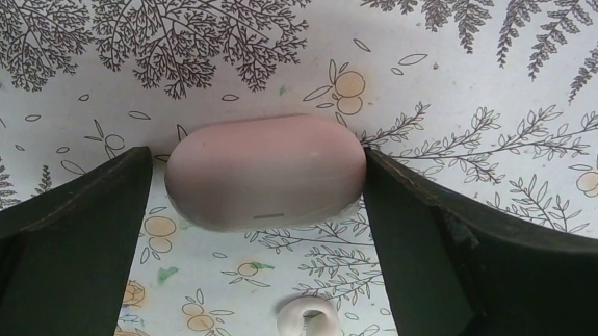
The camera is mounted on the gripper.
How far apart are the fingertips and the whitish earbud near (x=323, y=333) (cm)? About 9.0 cm.
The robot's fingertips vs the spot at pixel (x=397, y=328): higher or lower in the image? Higher.
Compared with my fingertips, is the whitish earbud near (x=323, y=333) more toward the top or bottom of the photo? Bottom.
